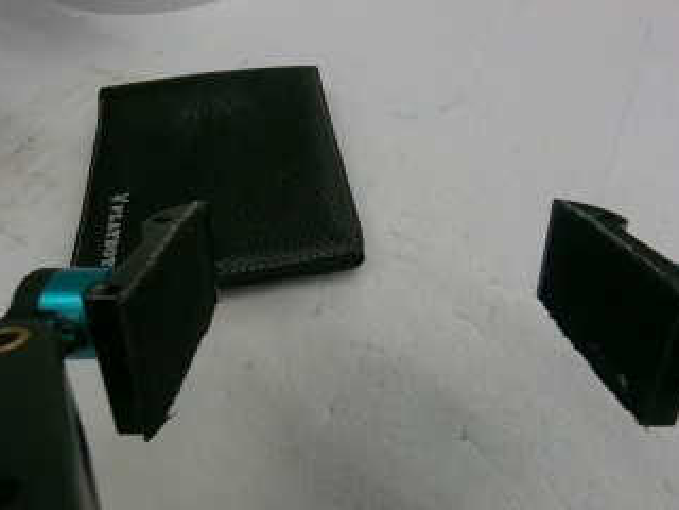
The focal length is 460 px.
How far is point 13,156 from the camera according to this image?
0.200 meters

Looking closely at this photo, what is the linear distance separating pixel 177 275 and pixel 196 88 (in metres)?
0.138

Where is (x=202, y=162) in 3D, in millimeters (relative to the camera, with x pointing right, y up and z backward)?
(-51, 35, -172)

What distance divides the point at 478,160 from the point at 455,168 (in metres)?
0.011

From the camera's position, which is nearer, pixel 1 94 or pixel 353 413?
pixel 353 413

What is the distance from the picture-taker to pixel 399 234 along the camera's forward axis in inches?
6.74

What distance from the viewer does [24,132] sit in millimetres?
209

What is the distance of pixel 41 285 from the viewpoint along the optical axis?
0.080 meters

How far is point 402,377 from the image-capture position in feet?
0.455

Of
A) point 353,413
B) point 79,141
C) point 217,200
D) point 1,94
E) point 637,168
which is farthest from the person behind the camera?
point 1,94

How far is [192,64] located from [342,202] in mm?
137

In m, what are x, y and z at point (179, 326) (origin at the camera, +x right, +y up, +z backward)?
(-0.030, -0.013, -0.087)

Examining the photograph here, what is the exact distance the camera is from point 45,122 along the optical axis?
21.4 centimetres

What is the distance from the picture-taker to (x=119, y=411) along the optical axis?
0.242 ft

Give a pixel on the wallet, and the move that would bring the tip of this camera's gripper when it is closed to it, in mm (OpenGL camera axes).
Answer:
(219, 158), offset (-54, 43, -61)

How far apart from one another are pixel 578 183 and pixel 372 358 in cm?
11.0

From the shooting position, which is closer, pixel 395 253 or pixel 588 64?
pixel 395 253

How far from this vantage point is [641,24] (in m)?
0.252
